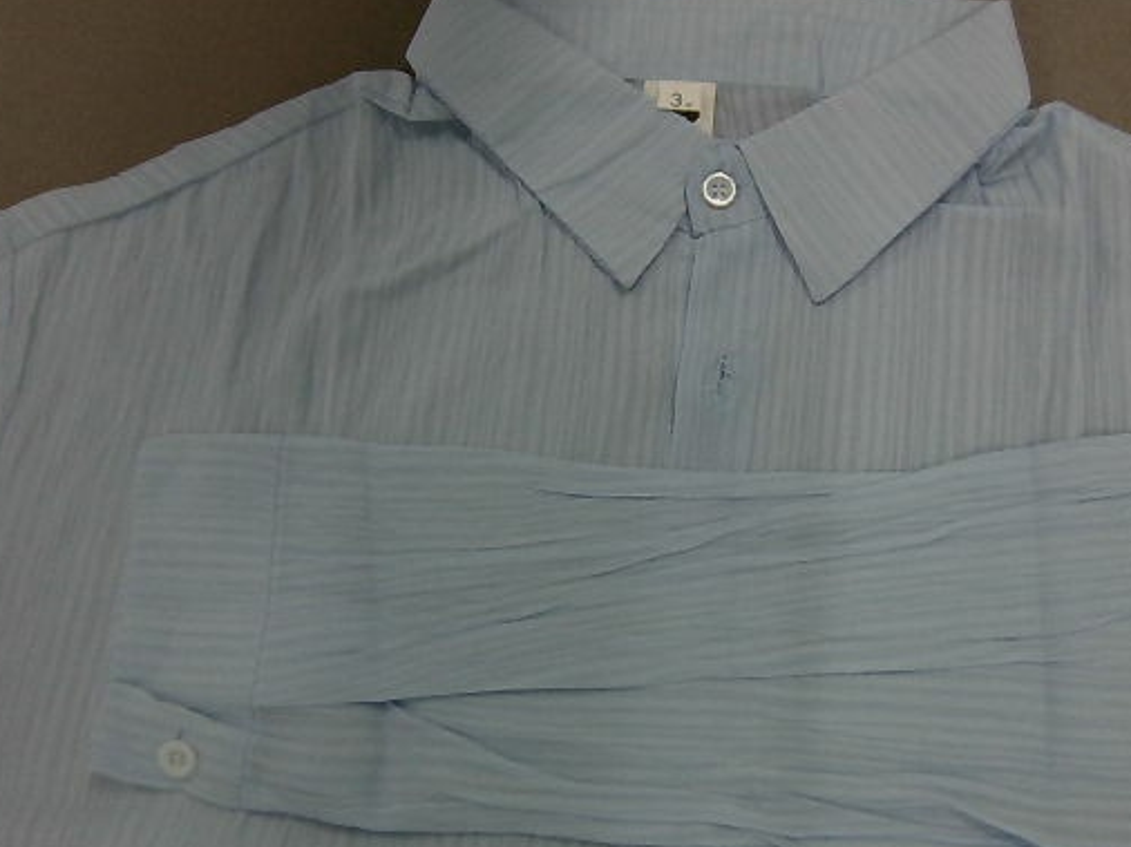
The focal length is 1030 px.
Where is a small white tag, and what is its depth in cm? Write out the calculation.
Position in the image: (685, 97)
Edge pixels: (656, 104), (714, 108)
Size in the image = √((714 − 656)² + (108 − 104)²) = 58 px
Physical size ≈ 2.1 cm
Distance from the camera = focal length × physical size ÷ size in the image = 1030 × 2.1 ÷ 58 = 37.3 cm
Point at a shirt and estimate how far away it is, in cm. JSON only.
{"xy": [474, 253], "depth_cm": 35.8}
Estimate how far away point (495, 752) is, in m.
0.323
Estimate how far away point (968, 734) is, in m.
0.317
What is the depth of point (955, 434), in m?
0.339
